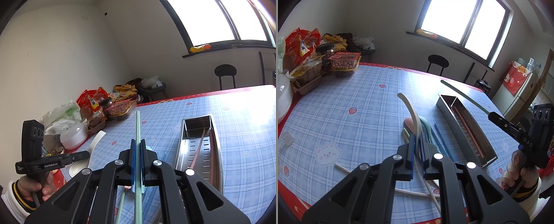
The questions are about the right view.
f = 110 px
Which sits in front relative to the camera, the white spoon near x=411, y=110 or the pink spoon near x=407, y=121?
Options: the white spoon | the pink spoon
the white spoon
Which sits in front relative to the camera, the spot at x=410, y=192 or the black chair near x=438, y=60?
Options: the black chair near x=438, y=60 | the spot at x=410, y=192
the spot at x=410, y=192
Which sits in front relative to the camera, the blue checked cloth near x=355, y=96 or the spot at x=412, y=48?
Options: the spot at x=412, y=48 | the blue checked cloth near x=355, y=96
the blue checked cloth near x=355, y=96
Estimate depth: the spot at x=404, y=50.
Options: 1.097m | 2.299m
1.097m
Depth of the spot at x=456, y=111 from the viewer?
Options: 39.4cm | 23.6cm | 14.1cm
39.4cm
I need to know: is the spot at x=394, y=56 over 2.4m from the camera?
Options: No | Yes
No
